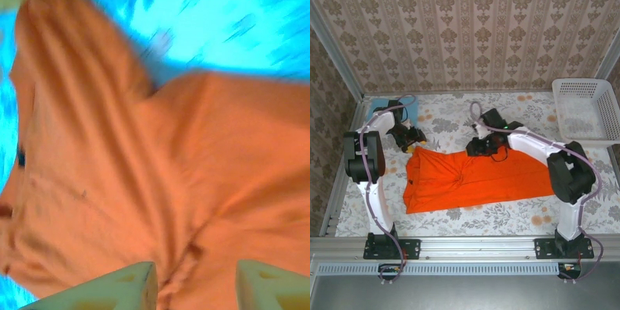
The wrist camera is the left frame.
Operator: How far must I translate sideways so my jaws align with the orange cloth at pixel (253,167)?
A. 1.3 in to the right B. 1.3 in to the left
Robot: A
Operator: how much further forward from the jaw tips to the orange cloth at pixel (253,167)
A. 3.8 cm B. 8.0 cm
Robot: B
